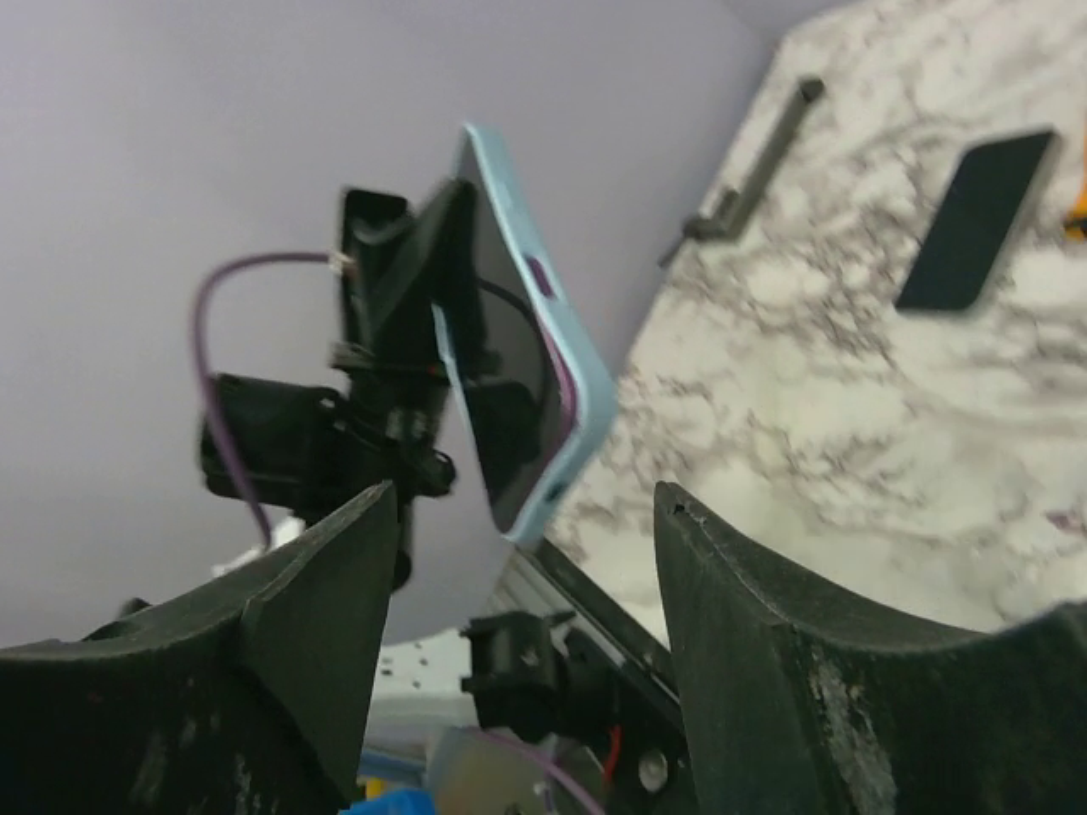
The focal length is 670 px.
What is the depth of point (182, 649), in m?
0.064
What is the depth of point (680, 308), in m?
0.773
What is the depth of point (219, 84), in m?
0.641
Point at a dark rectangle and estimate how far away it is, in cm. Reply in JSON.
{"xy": [977, 201], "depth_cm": 48.8}
